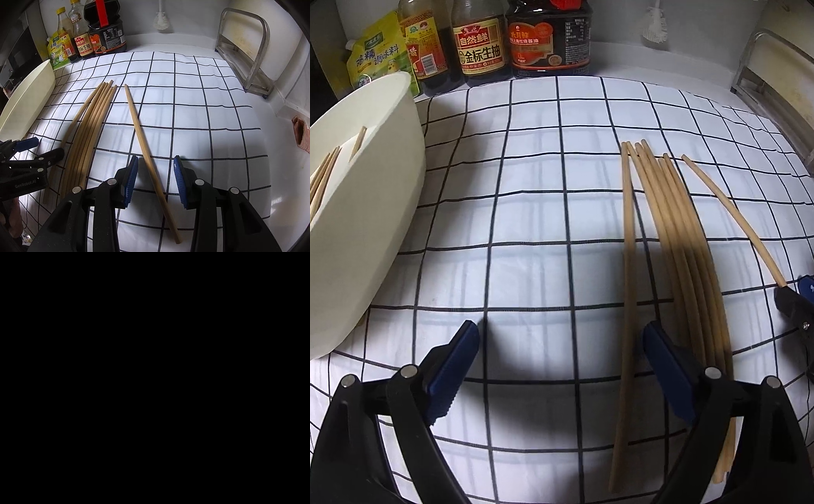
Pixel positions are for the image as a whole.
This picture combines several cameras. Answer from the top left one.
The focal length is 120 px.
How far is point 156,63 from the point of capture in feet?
0.689

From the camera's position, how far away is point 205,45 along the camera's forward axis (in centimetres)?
28.2

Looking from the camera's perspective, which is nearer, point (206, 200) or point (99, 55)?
point (206, 200)

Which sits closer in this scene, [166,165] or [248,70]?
[166,165]

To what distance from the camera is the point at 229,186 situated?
9.9cm

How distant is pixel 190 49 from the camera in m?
0.280

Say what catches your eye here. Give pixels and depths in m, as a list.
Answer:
- single wooden chopstick (141,135): 0.142 m

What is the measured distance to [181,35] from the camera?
26.9cm

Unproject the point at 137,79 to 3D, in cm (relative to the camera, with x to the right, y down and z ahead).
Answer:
(-3.3, -9.5, 19.8)

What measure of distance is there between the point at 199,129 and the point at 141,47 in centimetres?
31.5

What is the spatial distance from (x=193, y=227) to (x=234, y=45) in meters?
0.471

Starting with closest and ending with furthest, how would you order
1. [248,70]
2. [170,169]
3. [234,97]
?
[170,169]
[234,97]
[248,70]

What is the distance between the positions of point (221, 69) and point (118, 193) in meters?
0.261

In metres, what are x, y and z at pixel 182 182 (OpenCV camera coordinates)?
(0.020, 0.038, 0.082)

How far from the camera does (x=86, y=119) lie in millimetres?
159

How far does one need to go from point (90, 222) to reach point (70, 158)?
0.086m

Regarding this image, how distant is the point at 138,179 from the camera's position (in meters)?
0.118

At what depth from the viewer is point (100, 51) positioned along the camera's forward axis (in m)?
0.245
